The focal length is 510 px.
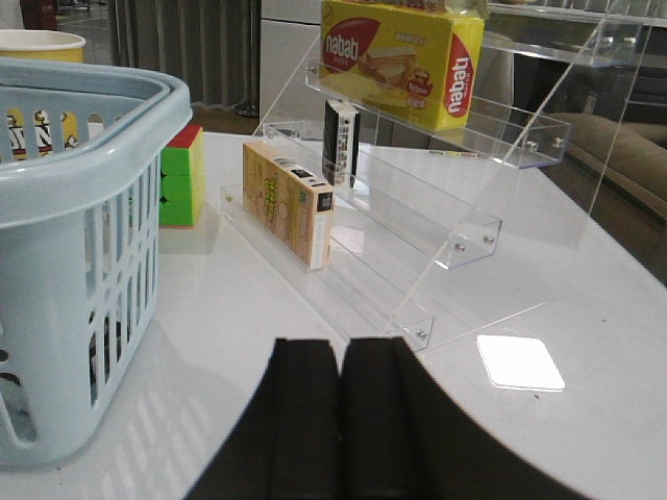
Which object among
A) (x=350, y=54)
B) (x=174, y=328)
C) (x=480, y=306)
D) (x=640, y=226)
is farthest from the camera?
(x=640, y=226)

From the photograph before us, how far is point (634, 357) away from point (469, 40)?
294 mm

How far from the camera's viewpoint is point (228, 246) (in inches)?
20.98

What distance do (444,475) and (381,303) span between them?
399mm

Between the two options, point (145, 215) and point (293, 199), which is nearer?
point (145, 215)

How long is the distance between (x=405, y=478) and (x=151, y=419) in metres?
0.292

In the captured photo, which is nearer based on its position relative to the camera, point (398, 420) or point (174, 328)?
point (398, 420)

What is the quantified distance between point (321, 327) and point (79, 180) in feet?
0.860

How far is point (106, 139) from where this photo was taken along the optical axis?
23.2 centimetres

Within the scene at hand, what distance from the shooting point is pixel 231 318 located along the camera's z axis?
1.402ft

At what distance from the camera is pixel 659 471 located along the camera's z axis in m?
0.325

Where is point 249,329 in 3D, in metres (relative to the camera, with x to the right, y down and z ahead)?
(-0.065, 0.074, 0.415)

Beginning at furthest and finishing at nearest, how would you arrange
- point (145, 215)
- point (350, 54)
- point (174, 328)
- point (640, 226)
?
1. point (640, 226)
2. point (350, 54)
3. point (174, 328)
4. point (145, 215)

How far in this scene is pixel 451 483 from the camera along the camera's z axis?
67 millimetres

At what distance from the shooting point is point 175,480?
292 millimetres

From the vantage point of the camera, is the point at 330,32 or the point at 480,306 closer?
the point at 480,306

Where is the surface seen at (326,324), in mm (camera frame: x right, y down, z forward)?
(-3, 73, 432)

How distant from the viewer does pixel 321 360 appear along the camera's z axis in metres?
0.104

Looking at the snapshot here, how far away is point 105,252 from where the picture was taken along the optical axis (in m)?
0.286

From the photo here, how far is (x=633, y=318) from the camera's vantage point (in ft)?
1.575

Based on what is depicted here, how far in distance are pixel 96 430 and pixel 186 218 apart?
27.8cm

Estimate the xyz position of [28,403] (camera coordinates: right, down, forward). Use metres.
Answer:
(-0.150, 0.082, 0.257)

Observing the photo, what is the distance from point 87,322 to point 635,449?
346 millimetres
